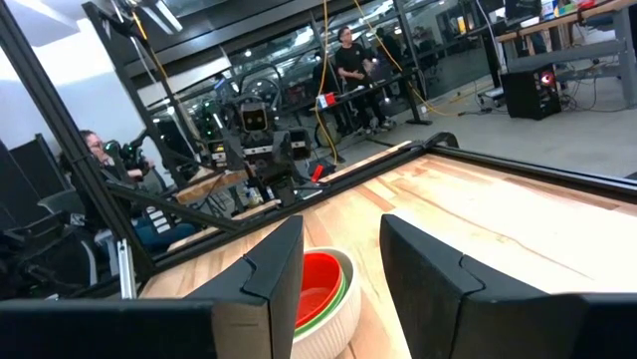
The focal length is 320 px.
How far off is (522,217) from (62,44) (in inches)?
151.92

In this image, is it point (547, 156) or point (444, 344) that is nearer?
point (444, 344)

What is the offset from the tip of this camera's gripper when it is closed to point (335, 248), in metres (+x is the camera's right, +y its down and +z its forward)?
(0.010, 0.061, 0.264)

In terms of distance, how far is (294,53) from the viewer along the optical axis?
13.228 ft

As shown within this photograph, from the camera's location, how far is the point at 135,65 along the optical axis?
3.105 meters

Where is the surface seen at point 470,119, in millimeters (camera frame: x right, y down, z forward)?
(1786, -701, 3787)

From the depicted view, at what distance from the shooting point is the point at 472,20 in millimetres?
3691

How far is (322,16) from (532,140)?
277.6cm

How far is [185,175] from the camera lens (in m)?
2.216

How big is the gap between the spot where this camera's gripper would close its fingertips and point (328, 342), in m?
0.228

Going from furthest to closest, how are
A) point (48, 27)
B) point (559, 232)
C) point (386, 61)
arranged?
point (386, 61) → point (48, 27) → point (559, 232)

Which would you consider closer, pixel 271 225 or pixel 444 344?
pixel 444 344

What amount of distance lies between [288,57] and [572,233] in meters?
4.033

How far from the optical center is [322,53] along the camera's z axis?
4092 millimetres

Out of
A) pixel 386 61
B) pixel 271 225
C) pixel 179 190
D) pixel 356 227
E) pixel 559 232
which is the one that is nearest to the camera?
pixel 559 232

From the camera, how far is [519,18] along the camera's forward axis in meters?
3.130

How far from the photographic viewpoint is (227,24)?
3.646 metres

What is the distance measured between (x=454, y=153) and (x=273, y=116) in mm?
398

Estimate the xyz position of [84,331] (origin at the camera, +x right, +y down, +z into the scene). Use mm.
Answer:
(-24, 16, 34)

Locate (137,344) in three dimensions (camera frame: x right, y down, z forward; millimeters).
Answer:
(-19, 17, 34)

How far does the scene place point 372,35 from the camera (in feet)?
13.553

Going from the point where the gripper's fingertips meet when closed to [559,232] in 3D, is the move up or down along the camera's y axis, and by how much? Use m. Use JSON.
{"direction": "down", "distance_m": 0.044}

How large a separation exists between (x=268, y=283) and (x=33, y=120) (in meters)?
3.608

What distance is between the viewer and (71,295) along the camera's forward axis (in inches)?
29.74

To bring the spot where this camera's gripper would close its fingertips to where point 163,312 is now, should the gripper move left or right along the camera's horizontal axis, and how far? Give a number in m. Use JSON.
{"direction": "left", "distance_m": 0.026}

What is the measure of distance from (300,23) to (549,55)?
263.9 centimetres

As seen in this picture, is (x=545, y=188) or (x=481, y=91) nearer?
(x=545, y=188)
